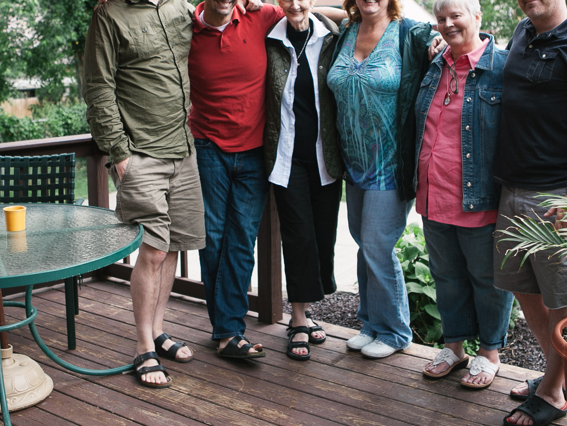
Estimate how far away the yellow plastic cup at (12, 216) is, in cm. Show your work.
Endpoints: (14, 205), (14, 231)
True span ≈ 9.7 cm
Span in the image = 231 - 205 = 26 px
Focal length ≈ 660 px
Depth = focal length × true span / span in the image = 660 × 9.7 / 26 = 246.2 cm
